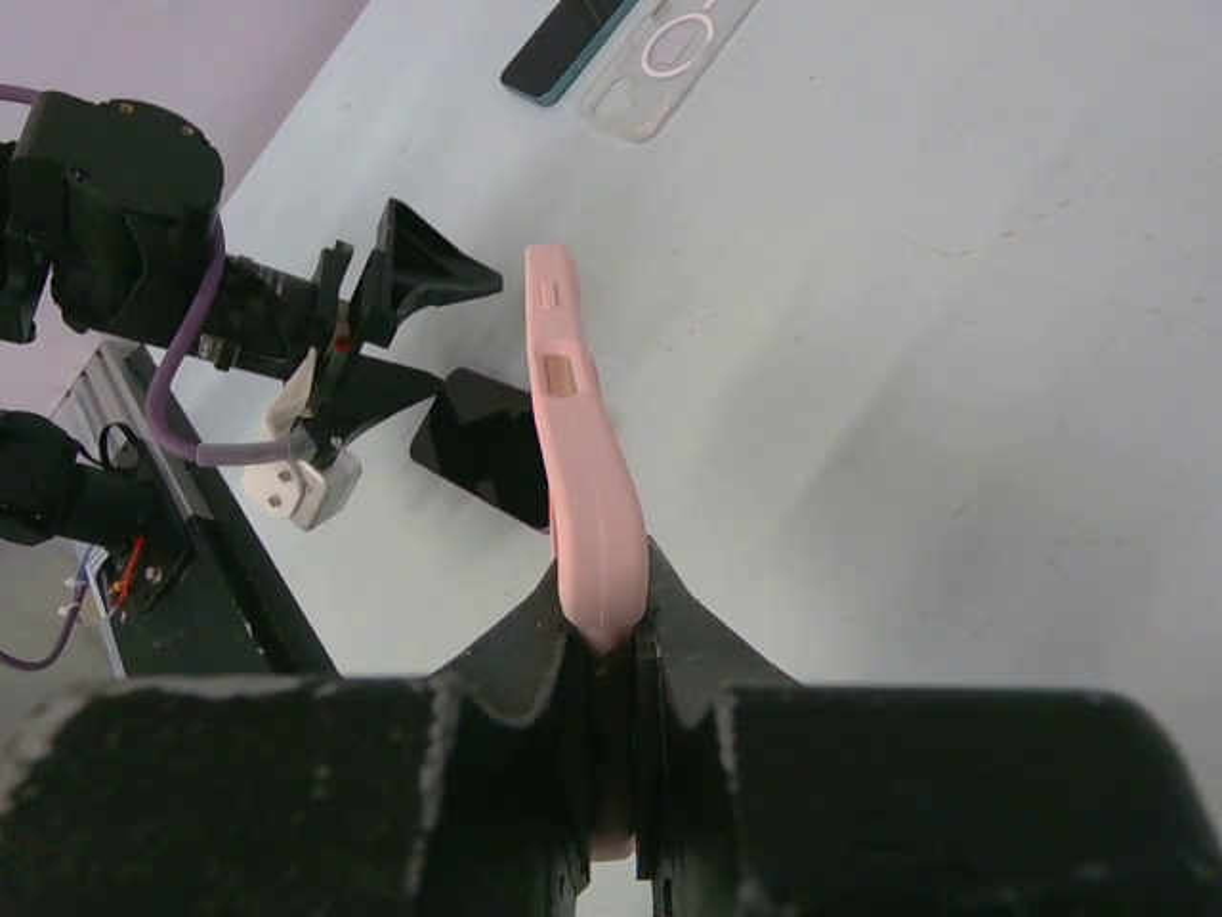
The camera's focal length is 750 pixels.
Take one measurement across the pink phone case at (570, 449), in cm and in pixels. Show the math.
Actual span ≈ 1.2 cm
Opposite edges: (543, 454), (617, 443)
Span in pixels = √((617 − 543)² + (454 − 443)²) = 75 px
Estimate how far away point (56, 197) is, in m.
0.292
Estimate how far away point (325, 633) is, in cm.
49.2
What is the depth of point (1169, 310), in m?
0.300
